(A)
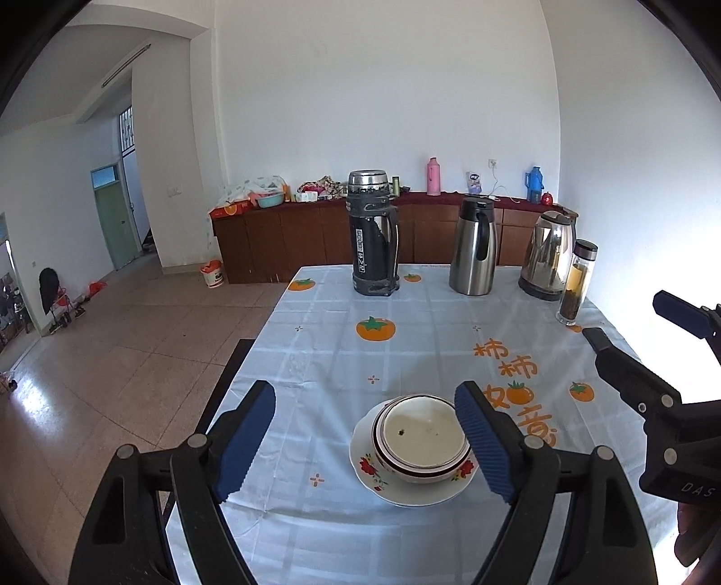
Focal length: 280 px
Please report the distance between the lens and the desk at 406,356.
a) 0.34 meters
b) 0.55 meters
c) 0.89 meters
b
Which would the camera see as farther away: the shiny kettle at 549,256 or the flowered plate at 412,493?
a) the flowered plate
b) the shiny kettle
b
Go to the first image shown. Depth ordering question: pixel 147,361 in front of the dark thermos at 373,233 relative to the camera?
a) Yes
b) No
b
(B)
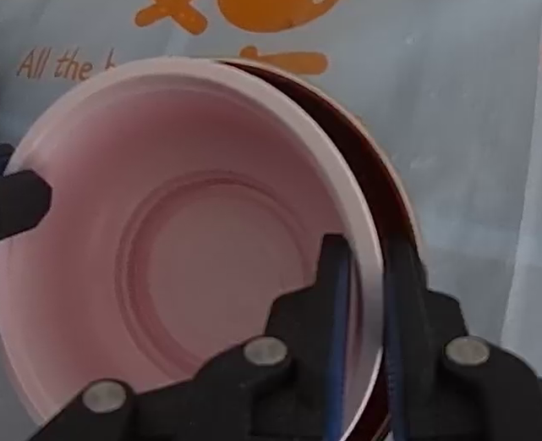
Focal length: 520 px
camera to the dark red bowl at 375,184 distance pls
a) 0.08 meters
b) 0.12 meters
b
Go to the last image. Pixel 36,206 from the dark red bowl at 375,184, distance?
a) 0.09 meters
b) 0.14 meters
a
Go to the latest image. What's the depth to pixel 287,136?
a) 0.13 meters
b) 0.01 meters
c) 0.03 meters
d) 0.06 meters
a
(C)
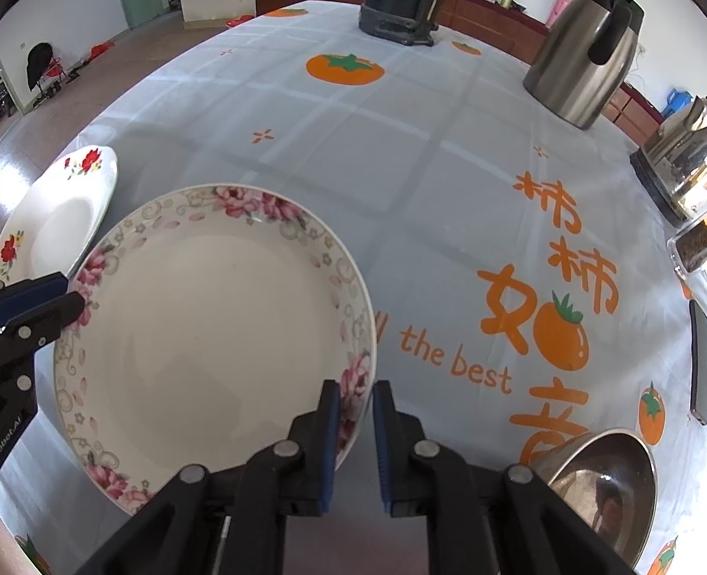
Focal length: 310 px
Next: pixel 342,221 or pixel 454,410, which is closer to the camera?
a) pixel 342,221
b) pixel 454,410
b
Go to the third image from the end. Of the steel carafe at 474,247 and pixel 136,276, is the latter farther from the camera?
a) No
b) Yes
b
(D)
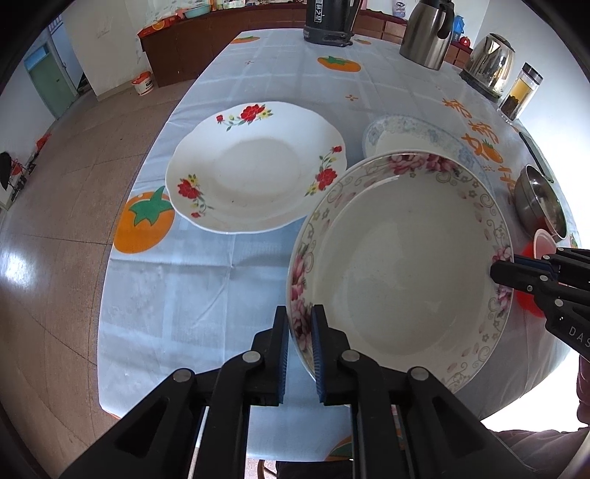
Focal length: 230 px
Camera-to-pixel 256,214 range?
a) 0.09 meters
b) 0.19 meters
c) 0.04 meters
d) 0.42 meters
b
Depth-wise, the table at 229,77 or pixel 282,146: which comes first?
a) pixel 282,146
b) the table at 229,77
a
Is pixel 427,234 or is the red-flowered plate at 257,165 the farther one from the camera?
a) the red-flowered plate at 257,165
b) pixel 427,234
a
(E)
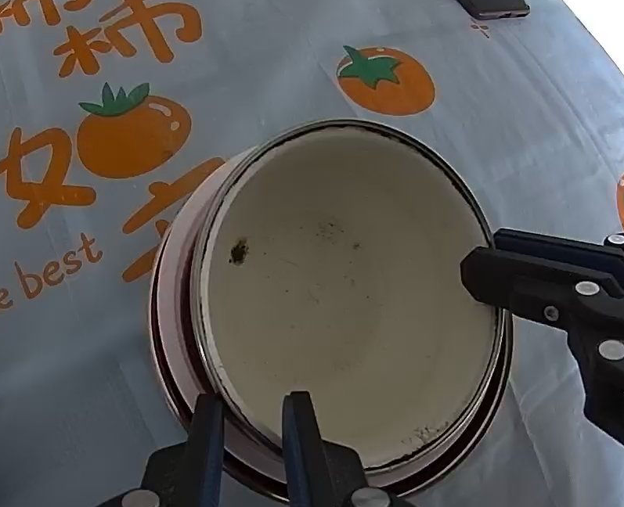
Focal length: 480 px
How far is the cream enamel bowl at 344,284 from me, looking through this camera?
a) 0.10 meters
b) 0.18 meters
b
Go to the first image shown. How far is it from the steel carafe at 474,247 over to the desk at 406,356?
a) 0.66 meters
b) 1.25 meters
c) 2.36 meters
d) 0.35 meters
d
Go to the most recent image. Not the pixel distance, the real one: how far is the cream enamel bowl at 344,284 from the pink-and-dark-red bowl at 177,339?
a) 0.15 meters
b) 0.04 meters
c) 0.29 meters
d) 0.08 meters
d
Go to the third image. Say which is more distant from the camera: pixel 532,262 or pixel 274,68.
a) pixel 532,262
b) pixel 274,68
b
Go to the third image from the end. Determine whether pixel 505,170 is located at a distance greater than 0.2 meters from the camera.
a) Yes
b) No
a
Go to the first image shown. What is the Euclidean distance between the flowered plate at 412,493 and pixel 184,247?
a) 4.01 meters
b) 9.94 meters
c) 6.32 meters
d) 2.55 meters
a
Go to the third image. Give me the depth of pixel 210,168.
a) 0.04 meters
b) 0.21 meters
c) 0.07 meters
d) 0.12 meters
b
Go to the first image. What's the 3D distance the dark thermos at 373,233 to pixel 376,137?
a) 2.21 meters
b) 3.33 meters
a
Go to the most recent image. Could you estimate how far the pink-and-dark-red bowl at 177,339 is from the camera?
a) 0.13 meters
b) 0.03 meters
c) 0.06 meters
a
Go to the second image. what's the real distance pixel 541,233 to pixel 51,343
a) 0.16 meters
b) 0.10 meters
a
